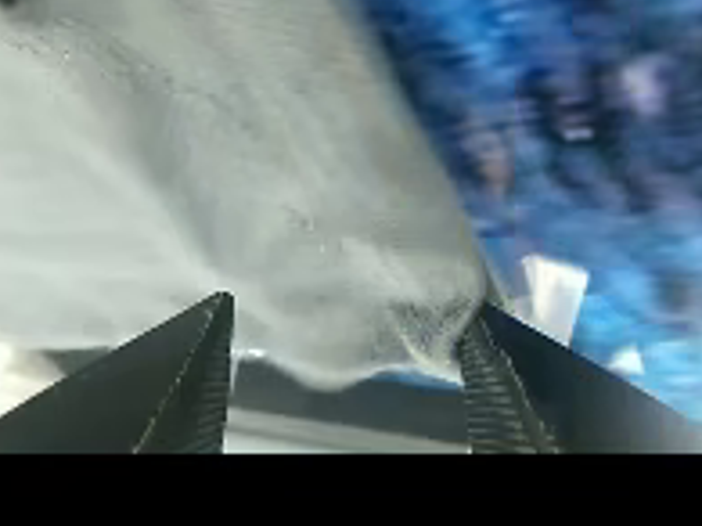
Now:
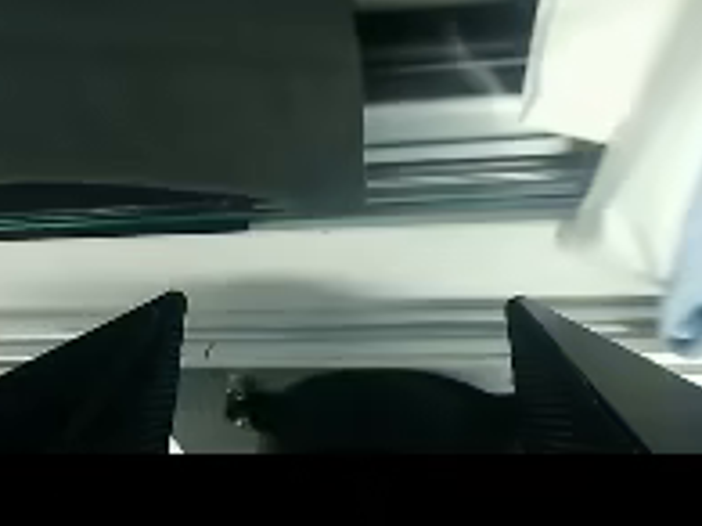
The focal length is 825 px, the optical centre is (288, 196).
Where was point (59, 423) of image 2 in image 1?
on the gripper
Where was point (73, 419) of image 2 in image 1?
on the gripper
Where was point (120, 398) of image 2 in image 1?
on the gripper
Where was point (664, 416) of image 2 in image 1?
on the gripper
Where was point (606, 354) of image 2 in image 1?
on the gripper
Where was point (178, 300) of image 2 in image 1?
on the gripper
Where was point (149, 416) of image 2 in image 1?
on the gripper
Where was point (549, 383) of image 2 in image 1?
on the gripper
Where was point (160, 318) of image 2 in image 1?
on the gripper
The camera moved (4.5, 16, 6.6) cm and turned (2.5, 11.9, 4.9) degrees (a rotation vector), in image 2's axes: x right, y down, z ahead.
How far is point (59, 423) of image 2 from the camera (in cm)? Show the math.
In image 1: it moves with the camera, so can't triangulate
Estimated depth ≈ 11.1 cm
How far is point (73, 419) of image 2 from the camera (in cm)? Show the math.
In image 1: it moves with the camera, so can't triangulate
Estimated depth ≈ 11.5 cm
